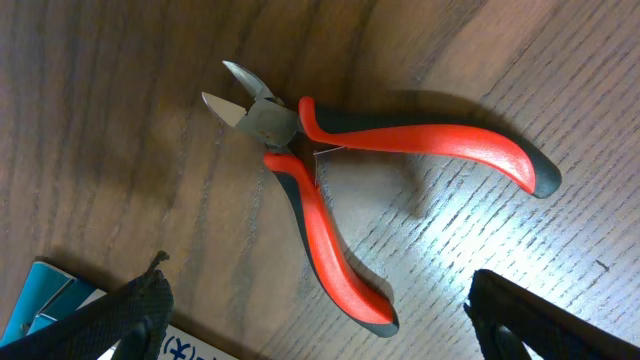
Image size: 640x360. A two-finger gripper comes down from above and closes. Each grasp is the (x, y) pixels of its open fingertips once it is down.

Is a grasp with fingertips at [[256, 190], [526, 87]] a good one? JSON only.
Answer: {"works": true}

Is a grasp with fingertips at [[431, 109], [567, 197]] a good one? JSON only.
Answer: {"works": false, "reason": "finger_hits_object"}

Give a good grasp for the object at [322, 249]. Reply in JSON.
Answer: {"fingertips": [[328, 303], [491, 104]]}

